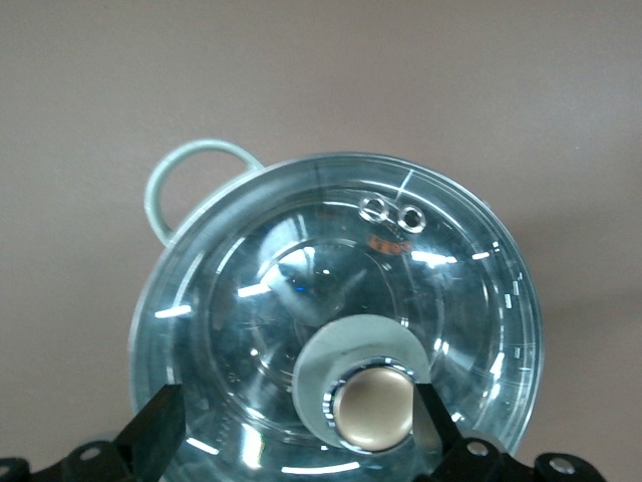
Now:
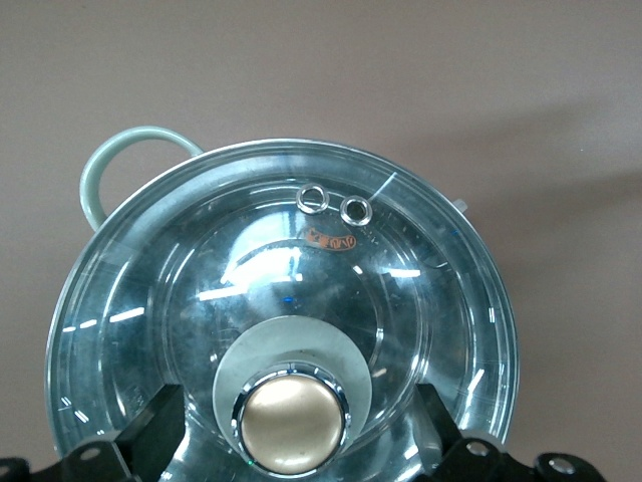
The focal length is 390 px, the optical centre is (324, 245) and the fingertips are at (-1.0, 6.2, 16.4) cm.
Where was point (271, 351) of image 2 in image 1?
[345, 347]
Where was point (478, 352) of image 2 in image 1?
[505, 338]
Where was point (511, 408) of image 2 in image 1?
[535, 388]
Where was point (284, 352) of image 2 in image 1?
[357, 347]
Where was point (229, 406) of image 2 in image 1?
[316, 397]
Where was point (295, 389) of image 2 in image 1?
[381, 377]
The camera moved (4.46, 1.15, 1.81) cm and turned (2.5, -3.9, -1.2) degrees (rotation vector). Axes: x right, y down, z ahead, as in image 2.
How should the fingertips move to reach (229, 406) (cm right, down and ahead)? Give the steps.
Same point in image 1: (316, 397)
Lens distortion: small
Corrected for the turn = (316, 397) rotated by (-2.5, 3.9, 1.2) degrees = (339, 417)
Shift in x = 339 - 229 = 110 px
Pixels from centre = 339 - 324 = 15 px
Depth = (focal length * move right - pixels from centre * move ahead) / shift = (390 * 4.46 - 15 * 1.81) / 110 = (1739.4 - 27.15) / 110 = 1712.25 / 110 = 15.6 cm
Right of the camera = (x - centre x) * depth / focal length = (229 - 324) * 15.6 / 390 = -3.8 cm
Down from the camera = (y - centre y) * depth / focal length = (406 - 245) * 15.6 / 390 = 6.4 cm
Offset = (right, down, depth) - fingertips = (-3.8, 6.4, 15.6) - (-1.0, 6.2, 16.4) = (-2.8, 0.2, -0.8) cm
Between the fingers? maybe
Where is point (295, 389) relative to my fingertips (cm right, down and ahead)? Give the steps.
Same point in image 1: (381, 377)
Lens distortion: small
Corrected for the turn = (381, 377) rotated by (-2.5, 3.9, 1.2) degrees = (407, 400)
Shift in x = 407 - 295 = 112 px
Pixels from centre = 407 - 324 = 83 px
Depth = (focal length * move right - pixels from centre * move ahead) / shift = (390 * 4.46 - 83 * 1.81) / 112 = (1739.4 - 150.23) / 112 = 1589.17 / 112 = 14.2 cm
Right of the camera = (x - centre x) * depth / focal length = (295 - 324) * 14.2 / 390 = -1.1 cm
Down from the camera = (y - centre y) * depth / focal length = (389 - 245) * 14.2 / 390 = 5.2 cm
Offset = (right, down, depth) - fingertips = (-1.1, 5.2, 14.2) - (-1.0, 6.2, 16.4) = (-0.1, -1.0, -2.2) cm
Between the fingers? maybe
